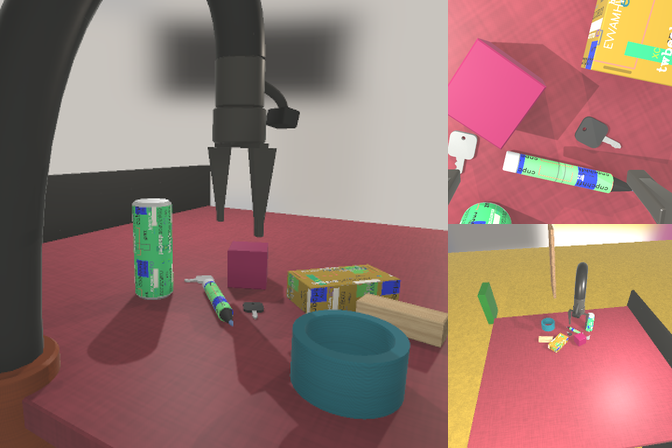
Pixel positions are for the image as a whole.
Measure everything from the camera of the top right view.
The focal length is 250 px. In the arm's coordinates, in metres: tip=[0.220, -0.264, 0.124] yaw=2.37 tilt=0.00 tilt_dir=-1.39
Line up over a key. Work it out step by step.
Key: pixel (594, 133)
Going straight down, the gripper lands at: (537, 128)
Error right in the picture ≈ 0.055 m
Error up in the picture ≈ -0.004 m
Picture right, in the arm's axes = (cos(yaw), sin(yaw)) = (cos(2.37), sin(2.37)) = (-0.717, 0.697)
Picture up, in the arm's axes = (-sin(yaw), cos(yaw)) = (-0.697, -0.717)
Move = error right · picture right + error up · picture up = 0.055 · (-0.717, 0.697) + (-0.004) · (-0.697, -0.717) = (-0.037, 0.041) m
Goal = tip + move = (0.220, -0.264) + (-0.037, 0.041) = (0.183, -0.223) m
Length of the move = √((-0.037)² + 0.041²) = 0.055 m
Lined up already (within 0.02 m)? 0.055 ≥ 0.02, so no
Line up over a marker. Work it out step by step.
Marker: pixel (563, 173)
Going straight down, the gripper lands at: (537, 128)
Error right in the picture ≈ 0.024 m
Error up in the picture ≈ -0.038 m
Picture right, in the arm's axes = (cos(yaw), sin(yaw)) = (cos(2.37), sin(2.37)) = (-0.717, 0.697)
Picture up, in the arm's axes = (-sin(yaw), cos(yaw)) = (-0.697, -0.717)
Move = error right · picture right + error up · picture up = 0.024 · (-0.717, 0.697) + (-0.038) · (-0.697, -0.717) = (0.009, 0.044) m
Goal = tip + move = (0.220, -0.264) + (0.009, 0.044) = (0.229, -0.220) m
Length of the move = √(0.009² + 0.044²) = 0.045 m
Lined up already (within 0.02 m)? 0.045 ≥ 0.02, so no
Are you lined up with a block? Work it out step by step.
Block: pixel (491, 93)
Going straight down, the gripper lands at: (537, 128)
Error right in the picture ≈ -0.035 m
Error up in the picture ≈ 0.044 m
Picture right, in the arm's axes = (cos(yaw), sin(yaw)) = (cos(2.37), sin(2.37)) = (-0.717, 0.697)
Picture up, in the arm's axes = (-sin(yaw), cos(yaw)) = (-0.697, -0.717)
Move = error right · picture right + error up · picture up = -0.035 · (-0.717, 0.697) + 0.044 · (-0.697, -0.717) = (-0.006, -0.056) m
Goal = tip + move = (0.220, -0.264) + (-0.006, -0.056) = (0.214, -0.320) m
Length of the move = √((-0.006)² + (-0.056)²) = 0.056 m
Lined up (within 0.02 m)? 0.056 ≥ 0.02, so no
